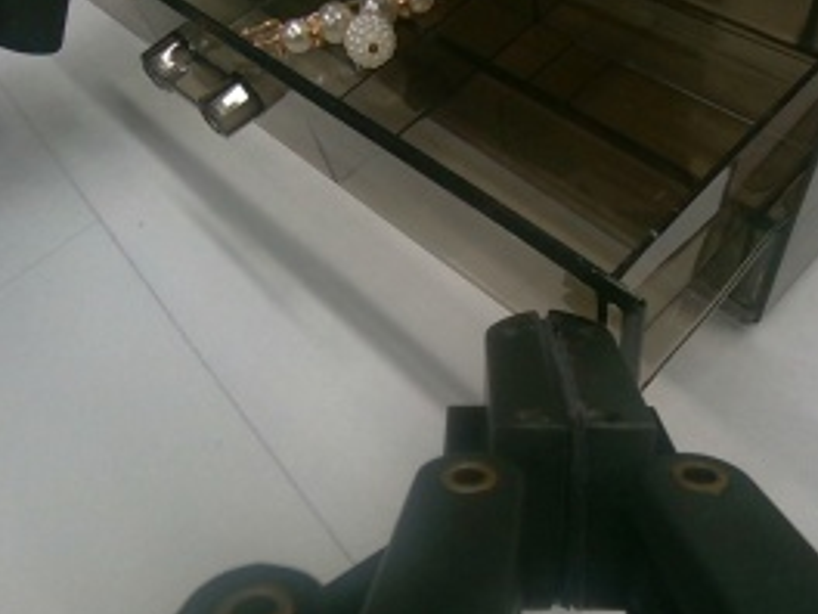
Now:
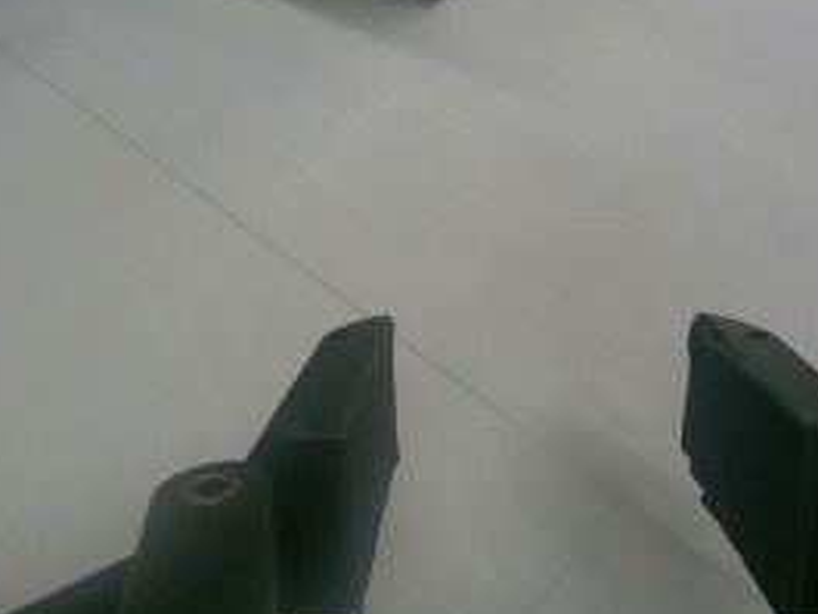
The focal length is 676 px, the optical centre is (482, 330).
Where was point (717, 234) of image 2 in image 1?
out of view
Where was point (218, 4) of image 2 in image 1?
[428, 262]
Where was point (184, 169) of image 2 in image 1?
hidden
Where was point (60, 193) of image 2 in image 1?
hidden
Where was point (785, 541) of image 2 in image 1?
on the gripper
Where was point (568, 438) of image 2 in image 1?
out of view
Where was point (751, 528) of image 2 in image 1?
on the gripper
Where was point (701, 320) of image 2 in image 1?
on the gripper
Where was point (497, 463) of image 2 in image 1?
out of view
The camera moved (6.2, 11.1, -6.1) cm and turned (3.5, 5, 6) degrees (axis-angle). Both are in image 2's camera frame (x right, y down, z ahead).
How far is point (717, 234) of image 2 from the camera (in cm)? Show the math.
Match in image 1: out of view, so can't triangulate
Depth ≈ 15.7 cm
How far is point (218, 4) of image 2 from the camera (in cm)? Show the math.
Match in image 1: (428, 262)
Lens distortion: small
With the camera's turn undone = (428, 262) rotated by (-3.5, -5, -6) degrees = (364, 312)
Shift in y = 312 - 4 = 308 px
Pixels from centre = 312 - 330 = -18 px
Depth = (focal length * move down - pixels from centre * move ahead) / shift = (676 * 11.1 - (-18) * (-6.1)) / 308 = (7503.6 - 109.8) / 308 = 7393.8 / 308 = 24.0 cm
